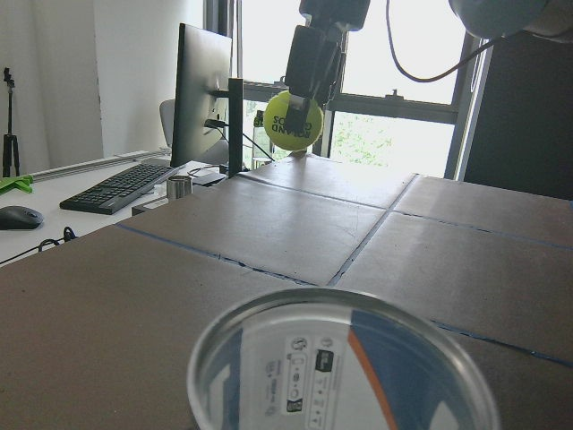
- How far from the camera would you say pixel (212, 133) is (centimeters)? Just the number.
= 121.7
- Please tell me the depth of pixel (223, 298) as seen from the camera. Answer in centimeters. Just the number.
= 53.3
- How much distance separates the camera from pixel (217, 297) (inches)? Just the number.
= 21.0
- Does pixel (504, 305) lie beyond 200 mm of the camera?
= Yes.
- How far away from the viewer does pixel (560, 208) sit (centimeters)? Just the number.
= 102.8
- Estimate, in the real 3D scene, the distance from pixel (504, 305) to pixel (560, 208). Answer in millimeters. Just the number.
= 608
